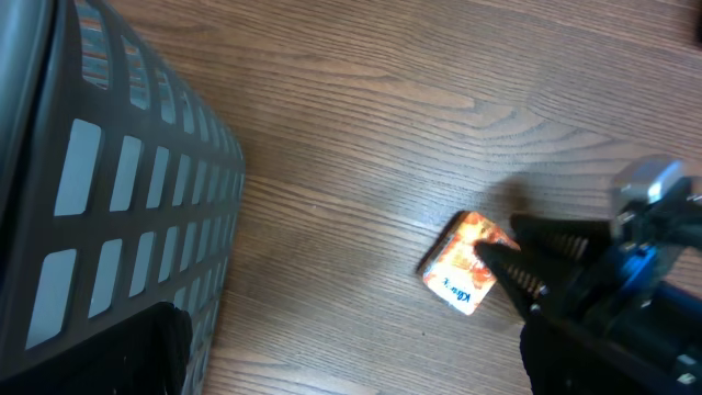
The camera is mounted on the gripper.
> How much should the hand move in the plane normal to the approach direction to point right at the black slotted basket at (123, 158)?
Left by 7.5 centimeters; up by 3.3 centimeters
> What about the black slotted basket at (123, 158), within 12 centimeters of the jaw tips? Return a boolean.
True
